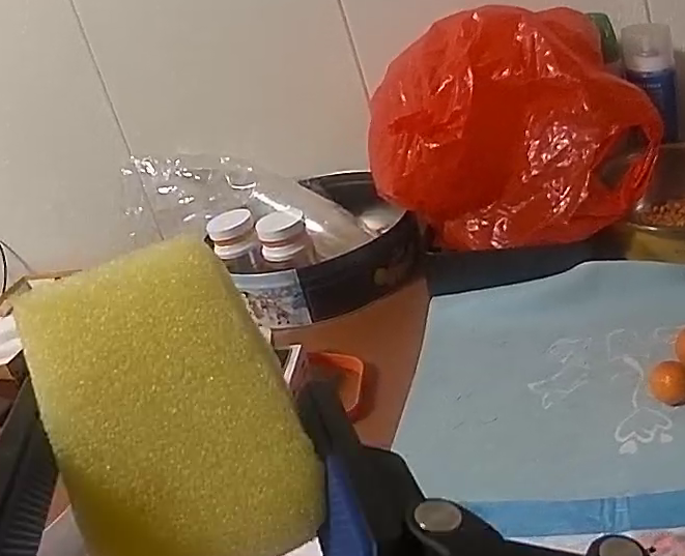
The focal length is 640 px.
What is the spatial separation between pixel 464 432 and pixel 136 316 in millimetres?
415

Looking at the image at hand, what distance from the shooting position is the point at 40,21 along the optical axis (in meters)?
0.84

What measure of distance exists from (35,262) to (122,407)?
114.4cm

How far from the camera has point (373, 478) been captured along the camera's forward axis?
0.09 m

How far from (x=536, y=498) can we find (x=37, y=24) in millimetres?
918

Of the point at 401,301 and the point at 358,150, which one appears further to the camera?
the point at 358,150

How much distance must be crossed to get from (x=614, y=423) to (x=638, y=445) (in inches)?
1.20

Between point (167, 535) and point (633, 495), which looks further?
point (633, 495)

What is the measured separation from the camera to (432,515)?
85 mm

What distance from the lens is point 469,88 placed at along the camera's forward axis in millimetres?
553

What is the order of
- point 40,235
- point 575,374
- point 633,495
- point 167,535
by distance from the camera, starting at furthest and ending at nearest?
point 40,235 > point 575,374 > point 633,495 > point 167,535

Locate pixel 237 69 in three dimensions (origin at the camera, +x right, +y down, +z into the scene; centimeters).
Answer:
(-13.6, -28.4, 83.2)

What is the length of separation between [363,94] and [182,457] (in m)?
0.77

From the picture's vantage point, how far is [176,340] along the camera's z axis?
111mm

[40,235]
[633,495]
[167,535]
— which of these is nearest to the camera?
[167,535]

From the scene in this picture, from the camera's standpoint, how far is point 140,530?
9.9 cm

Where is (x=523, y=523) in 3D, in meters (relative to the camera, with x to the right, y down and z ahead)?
(0.129, 0.162, 0.397)

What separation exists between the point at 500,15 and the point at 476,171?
15.0 centimetres

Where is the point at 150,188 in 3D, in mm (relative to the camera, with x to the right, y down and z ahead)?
(-267, -125, 860)

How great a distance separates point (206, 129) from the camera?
890 millimetres

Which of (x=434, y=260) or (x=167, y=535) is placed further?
(x=434, y=260)

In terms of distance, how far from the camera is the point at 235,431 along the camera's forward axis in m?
0.11

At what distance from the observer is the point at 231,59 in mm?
826
